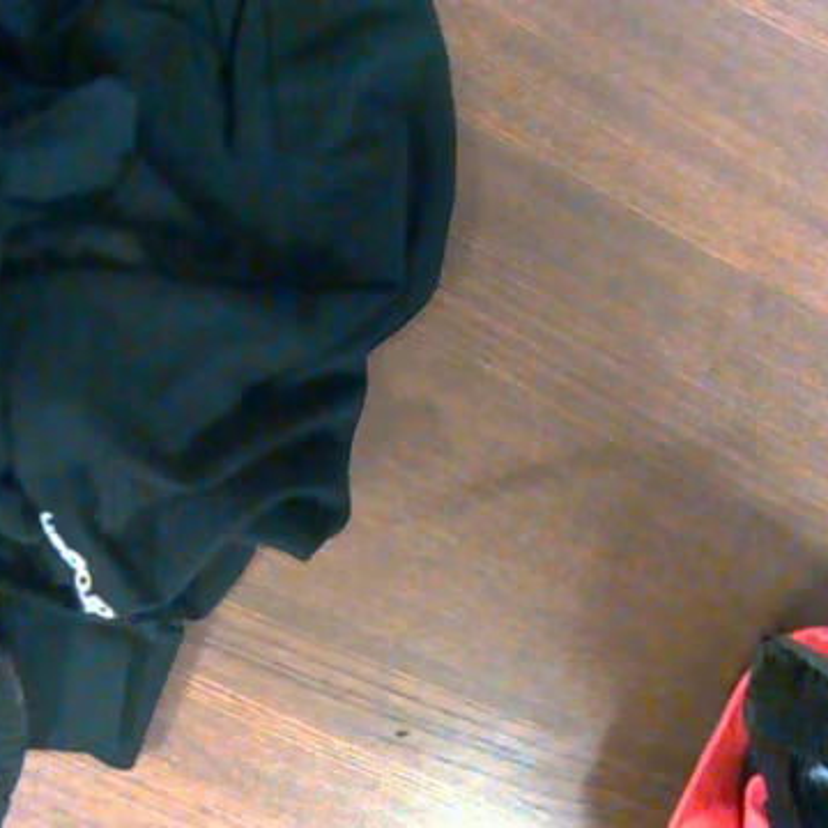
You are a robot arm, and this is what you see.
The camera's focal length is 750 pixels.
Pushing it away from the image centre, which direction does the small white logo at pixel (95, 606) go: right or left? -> Left
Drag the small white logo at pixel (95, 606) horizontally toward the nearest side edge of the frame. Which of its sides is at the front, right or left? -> Left
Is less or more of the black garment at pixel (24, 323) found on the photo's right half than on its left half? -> Less
